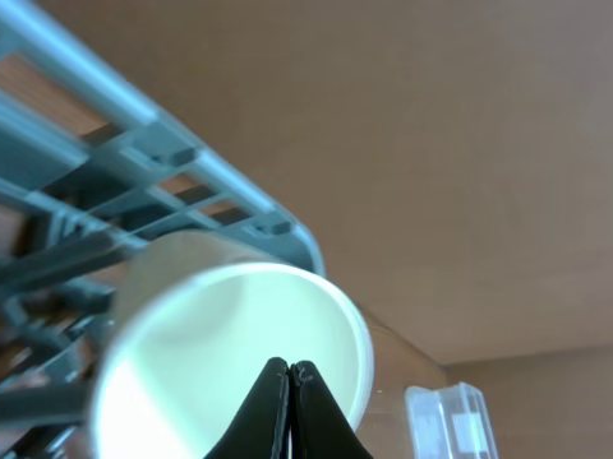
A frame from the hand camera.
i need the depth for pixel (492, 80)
0.271 m

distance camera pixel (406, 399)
0.784 m

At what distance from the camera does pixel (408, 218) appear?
0.426 m

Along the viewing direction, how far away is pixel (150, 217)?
0.241 m

